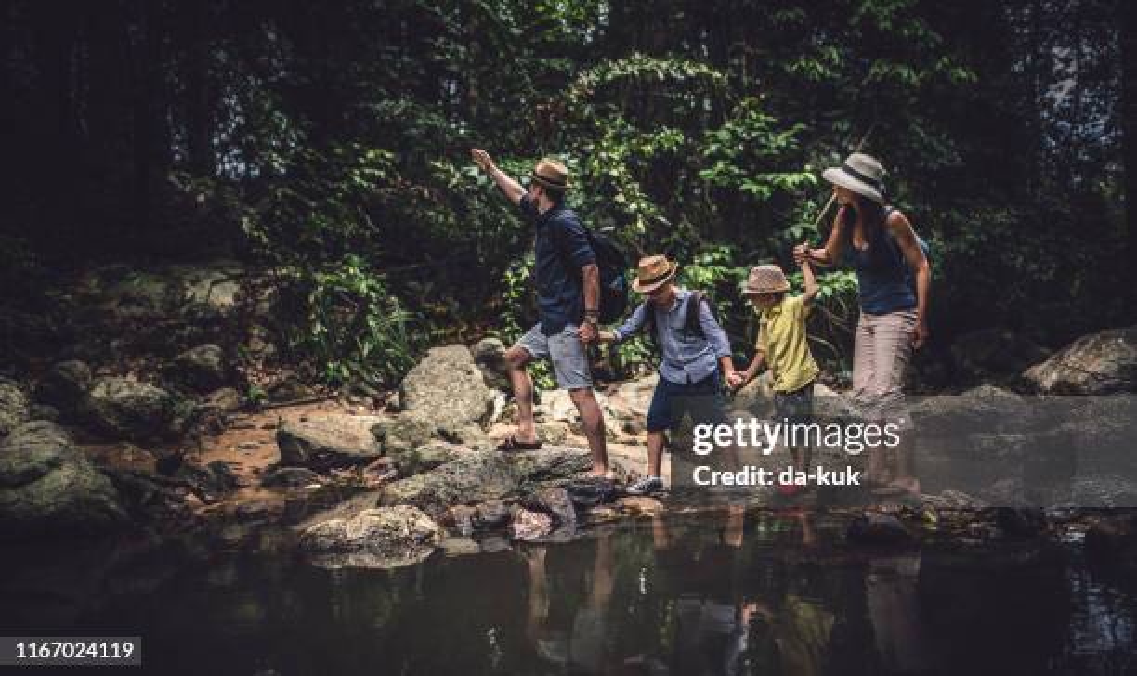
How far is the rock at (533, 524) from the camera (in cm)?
484.4
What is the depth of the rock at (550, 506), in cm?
501.6
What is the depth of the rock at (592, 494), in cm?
533.6
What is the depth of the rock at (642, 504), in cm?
529.7
